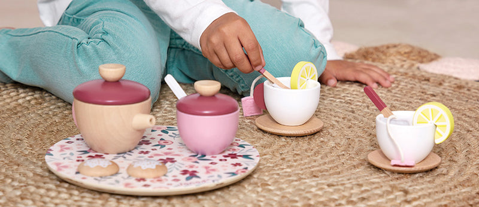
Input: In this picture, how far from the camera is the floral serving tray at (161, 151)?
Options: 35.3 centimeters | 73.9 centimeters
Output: 73.9 centimeters
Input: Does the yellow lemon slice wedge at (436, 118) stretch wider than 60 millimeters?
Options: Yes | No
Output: No
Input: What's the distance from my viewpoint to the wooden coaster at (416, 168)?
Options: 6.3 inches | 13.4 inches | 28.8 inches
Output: 28.8 inches
